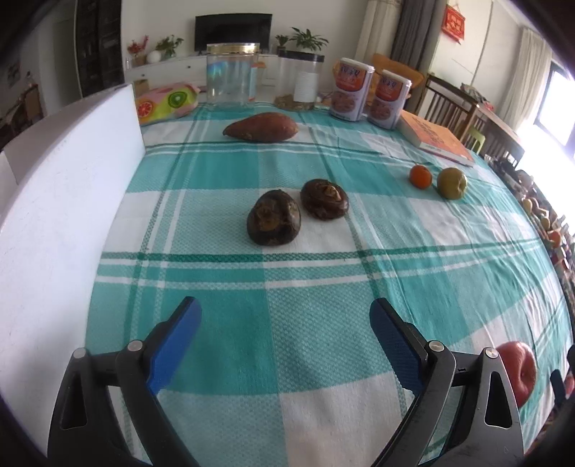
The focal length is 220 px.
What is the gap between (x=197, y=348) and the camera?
117mm

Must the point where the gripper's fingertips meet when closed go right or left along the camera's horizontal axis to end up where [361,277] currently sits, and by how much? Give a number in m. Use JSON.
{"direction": "right", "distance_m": 0.060}

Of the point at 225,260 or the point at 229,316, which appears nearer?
the point at 229,316

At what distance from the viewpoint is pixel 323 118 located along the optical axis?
1.155 feet

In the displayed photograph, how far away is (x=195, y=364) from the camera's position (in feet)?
0.363

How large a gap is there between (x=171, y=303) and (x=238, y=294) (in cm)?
4.8

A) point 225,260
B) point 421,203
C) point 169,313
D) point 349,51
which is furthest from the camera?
point 349,51

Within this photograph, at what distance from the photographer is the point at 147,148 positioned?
243 millimetres

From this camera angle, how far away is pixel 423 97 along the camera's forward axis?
61.72 inches

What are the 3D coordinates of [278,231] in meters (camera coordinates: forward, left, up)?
(0.160, 0.004, 0.005)

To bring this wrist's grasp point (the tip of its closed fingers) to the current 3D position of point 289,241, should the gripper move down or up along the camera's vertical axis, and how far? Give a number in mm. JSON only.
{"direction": "up", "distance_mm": 31}

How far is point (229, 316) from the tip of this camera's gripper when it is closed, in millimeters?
39

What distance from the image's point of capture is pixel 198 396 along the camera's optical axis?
0.098m

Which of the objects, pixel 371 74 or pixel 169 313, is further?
pixel 371 74

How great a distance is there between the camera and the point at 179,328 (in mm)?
84

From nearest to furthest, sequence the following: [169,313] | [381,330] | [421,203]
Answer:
[381,330] < [169,313] < [421,203]

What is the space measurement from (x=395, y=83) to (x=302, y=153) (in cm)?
26.3

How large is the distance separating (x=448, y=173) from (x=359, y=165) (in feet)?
0.445

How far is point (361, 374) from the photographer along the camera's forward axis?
117 mm

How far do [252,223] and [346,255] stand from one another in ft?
0.259

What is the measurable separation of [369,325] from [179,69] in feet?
9.299

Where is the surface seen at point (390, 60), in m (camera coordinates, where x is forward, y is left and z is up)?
(1.505, -1.062, 1.778)

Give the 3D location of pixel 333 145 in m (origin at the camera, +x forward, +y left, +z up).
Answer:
(0.288, -0.069, 0.129)

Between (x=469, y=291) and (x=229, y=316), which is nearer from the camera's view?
(x=229, y=316)

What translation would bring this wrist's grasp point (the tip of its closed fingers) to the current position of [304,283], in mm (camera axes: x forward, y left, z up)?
(24, -14, 2)

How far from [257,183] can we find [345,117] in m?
0.262

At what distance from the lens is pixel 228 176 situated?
0.218 metres
